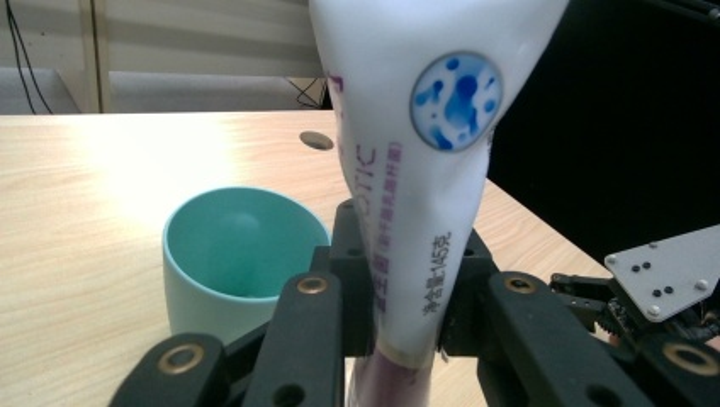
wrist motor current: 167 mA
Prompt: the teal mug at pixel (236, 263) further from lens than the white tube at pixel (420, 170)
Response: yep

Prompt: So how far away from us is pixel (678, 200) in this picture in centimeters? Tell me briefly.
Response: Somewhere near 93.1 cm.

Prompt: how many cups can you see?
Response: There is one cup.

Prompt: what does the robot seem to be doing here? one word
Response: Grasping

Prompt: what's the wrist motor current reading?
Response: 167 mA

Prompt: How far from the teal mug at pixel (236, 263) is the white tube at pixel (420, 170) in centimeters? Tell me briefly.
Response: Around 22.3 cm.

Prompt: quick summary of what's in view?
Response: A black gripper holds a white tube with purple print over a light wood table, with a teal cup standing to the left.

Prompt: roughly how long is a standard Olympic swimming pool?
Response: An Olympic pool is 50 metres long.

